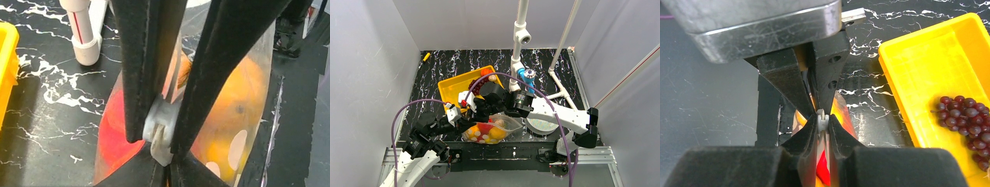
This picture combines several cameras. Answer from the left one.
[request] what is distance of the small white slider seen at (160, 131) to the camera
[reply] Roughly 9.1 centimeters
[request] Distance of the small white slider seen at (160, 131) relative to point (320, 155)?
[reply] Roughly 38.3 centimeters
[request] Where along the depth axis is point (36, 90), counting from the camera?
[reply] Roughly 42.1 centimeters
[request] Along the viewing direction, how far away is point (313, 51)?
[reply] Roughly 50.1 centimeters
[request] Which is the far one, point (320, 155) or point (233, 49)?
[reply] Point (320, 155)
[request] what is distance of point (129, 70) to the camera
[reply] Roughly 7.9 centimeters
